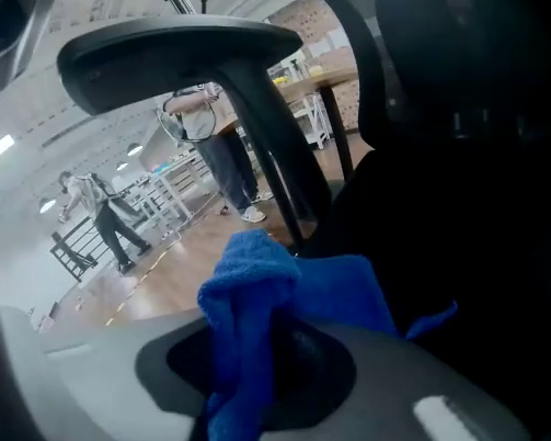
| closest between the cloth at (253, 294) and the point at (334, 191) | the cloth at (253, 294) |
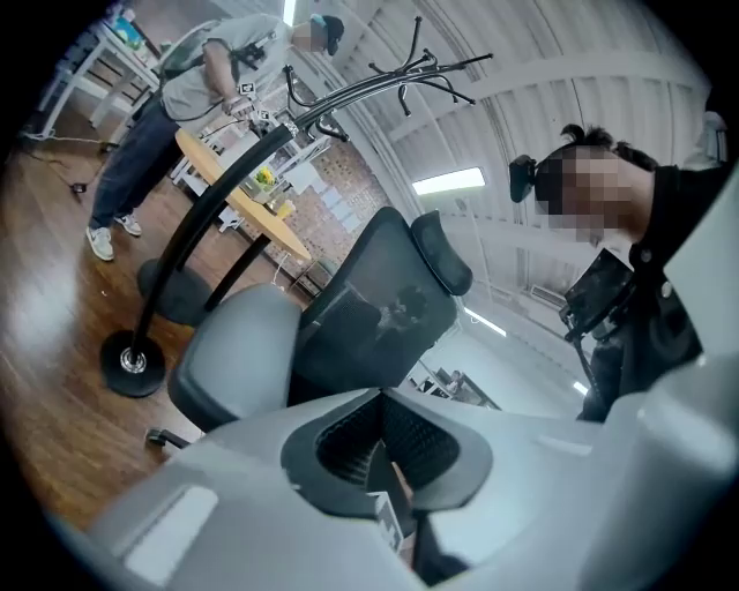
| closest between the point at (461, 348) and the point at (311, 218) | the point at (311, 218) |
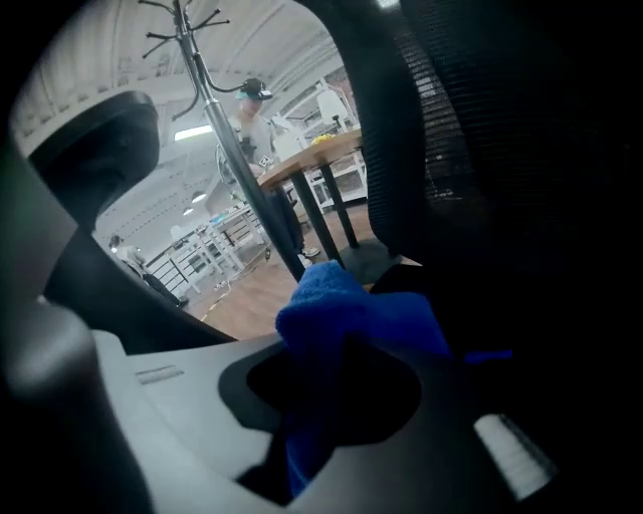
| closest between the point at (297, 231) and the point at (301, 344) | the point at (301, 344) |
